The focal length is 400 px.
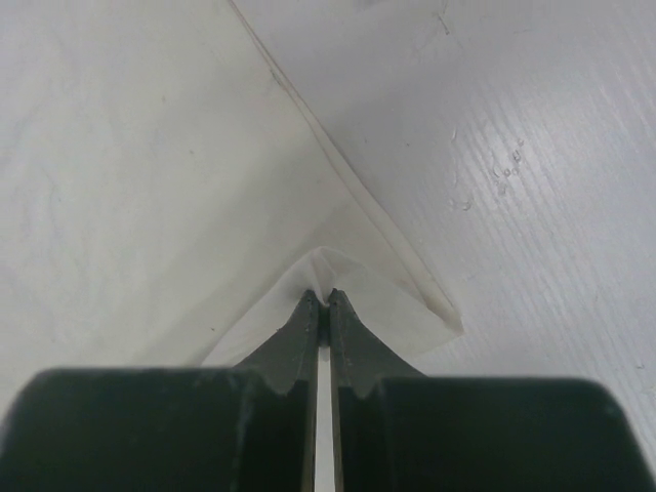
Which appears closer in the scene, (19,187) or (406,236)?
(406,236)

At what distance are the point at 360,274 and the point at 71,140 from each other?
185 millimetres

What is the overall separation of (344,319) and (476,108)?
0.120m

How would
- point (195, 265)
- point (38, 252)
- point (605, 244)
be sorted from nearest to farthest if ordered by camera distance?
point (605, 244) → point (195, 265) → point (38, 252)

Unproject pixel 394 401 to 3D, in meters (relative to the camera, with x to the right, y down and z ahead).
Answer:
(0.005, 0.012, 0.033)

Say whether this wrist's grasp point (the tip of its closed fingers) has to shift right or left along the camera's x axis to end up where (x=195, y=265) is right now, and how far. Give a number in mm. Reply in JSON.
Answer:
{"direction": "left", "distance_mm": 77}

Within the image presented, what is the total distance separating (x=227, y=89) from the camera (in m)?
0.200

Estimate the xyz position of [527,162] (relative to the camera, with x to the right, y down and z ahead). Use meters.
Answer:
(0.087, -0.039, 0.175)

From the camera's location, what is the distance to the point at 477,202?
0.185 m

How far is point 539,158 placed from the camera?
0.174m

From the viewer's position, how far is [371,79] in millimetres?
182

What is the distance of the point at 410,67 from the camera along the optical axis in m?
0.176

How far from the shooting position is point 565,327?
19.1 cm

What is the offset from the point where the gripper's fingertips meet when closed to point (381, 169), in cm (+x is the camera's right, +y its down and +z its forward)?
(2.7, -5.7, 4.3)

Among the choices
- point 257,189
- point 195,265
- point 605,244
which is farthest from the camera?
point 195,265

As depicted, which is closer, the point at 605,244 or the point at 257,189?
the point at 605,244

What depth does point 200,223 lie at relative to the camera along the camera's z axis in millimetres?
226

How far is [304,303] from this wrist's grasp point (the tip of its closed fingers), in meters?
0.025

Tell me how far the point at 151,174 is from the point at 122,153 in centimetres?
2.1

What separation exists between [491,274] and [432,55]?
10.4cm

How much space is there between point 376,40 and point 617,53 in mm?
96

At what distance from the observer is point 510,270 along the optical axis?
0.624 feet

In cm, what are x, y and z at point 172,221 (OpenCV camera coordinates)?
(-9.0, -1.7, 23.0)

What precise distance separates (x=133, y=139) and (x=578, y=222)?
0.230 m

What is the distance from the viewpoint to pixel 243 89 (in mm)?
198

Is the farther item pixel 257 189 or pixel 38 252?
pixel 38 252

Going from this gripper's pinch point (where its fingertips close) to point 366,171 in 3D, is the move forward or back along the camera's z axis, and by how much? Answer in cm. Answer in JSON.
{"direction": "forward", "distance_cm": 4.5}
